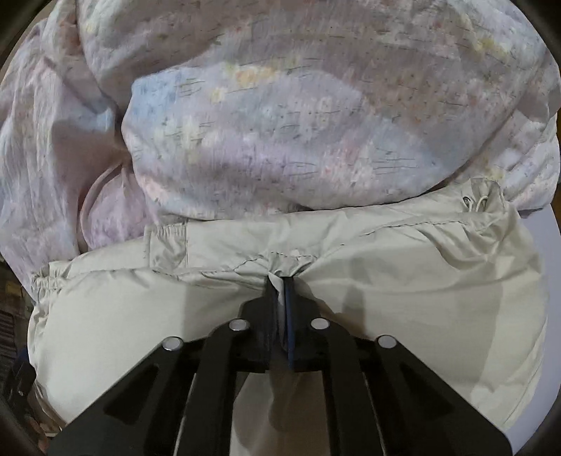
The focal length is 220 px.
Question: Give me the direct distance from the surface at (334, 258) to the surface at (451, 264). Report lengths in centimetres. No need to be exact.
Answer: 9 cm

Question: What's the z-distance of the surface at (451, 264) from the camera in centimetres? No need to be exact.
Answer: 12 cm

Question: Report the depth value at the surface at (420, 123). Report lengths in centimetres. No need to be exact.
Answer: 10 cm

Question: What's the distance between the surface at (177, 250) and the surface at (258, 288) in centimetres? No need to be exact.
Answer: 6 cm

Question: How far off is the surface at (177, 250) from whoever took this picture in centimetres? No need to be exact.
Answer: 14 cm

Question: Determine whether the surface at (382, 187) is located at a distance greater than 30 cm from the camera.
Answer: no

